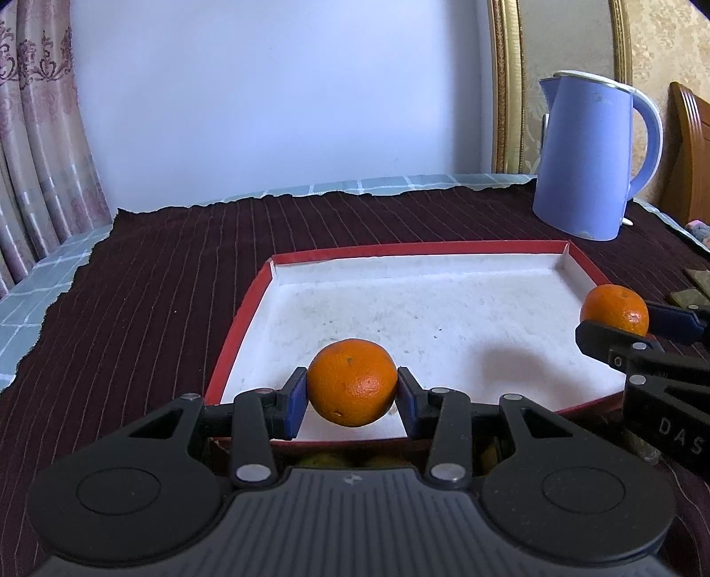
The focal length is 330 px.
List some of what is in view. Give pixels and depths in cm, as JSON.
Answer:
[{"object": "dark striped cloth", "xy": [146, 288], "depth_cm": 35.5}, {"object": "shallow red-rimmed tray", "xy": [242, 328], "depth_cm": 24.2}, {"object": "blue electric kettle", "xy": [590, 155], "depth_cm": 32.7}]

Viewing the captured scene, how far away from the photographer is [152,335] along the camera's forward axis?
281 mm

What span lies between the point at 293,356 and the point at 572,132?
436mm

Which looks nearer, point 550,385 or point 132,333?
point 550,385

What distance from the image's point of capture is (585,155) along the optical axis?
13.02 inches

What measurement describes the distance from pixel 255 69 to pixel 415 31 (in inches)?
15.94

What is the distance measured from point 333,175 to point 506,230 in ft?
1.83

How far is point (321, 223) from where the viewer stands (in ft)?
1.47

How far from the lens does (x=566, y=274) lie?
300 millimetres

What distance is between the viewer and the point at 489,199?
19.27 inches

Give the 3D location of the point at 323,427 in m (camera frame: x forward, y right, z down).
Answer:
(0.195, -0.018, 0.082)

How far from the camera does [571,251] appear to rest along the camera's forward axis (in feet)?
0.96

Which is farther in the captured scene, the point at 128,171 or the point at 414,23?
the point at 128,171

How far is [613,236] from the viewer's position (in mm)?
374

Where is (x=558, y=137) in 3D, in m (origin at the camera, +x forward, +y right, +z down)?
(0.354, 0.283, -0.217)

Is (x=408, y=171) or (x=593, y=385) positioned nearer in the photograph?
(x=593, y=385)

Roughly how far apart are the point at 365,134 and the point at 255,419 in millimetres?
818

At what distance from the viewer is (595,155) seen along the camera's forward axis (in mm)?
323
